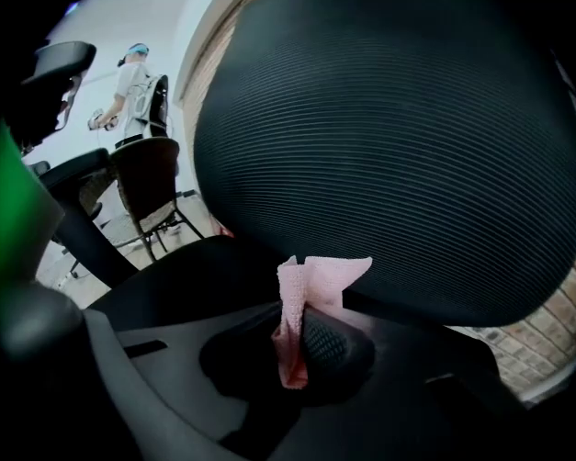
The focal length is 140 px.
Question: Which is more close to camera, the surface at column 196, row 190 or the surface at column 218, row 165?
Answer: The surface at column 218, row 165

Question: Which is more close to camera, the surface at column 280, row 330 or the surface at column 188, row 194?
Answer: The surface at column 280, row 330

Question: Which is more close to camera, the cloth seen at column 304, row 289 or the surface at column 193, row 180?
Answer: The cloth seen at column 304, row 289

